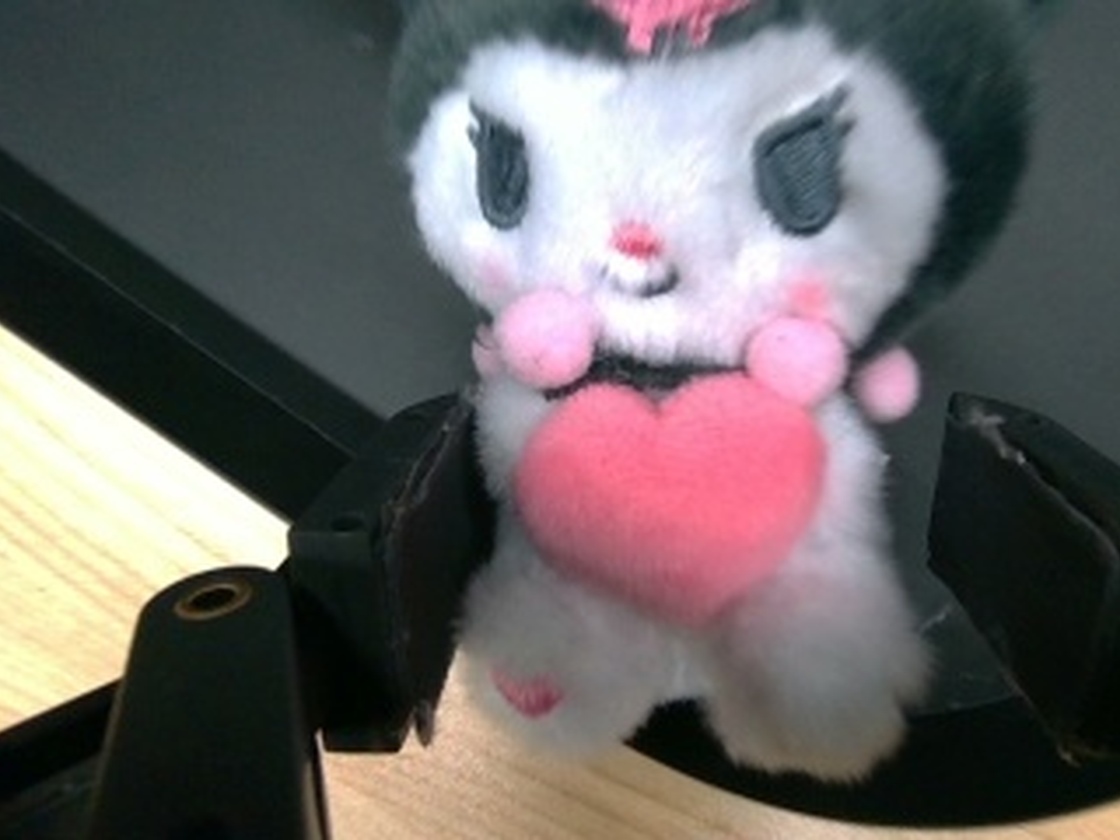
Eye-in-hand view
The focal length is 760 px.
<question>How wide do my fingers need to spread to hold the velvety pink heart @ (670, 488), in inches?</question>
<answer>1.1in</answer>
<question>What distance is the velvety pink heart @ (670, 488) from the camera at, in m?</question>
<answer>0.079m</answer>
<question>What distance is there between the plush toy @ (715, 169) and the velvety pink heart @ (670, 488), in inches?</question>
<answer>1.3in</answer>
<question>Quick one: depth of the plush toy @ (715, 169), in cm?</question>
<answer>7.9cm</answer>
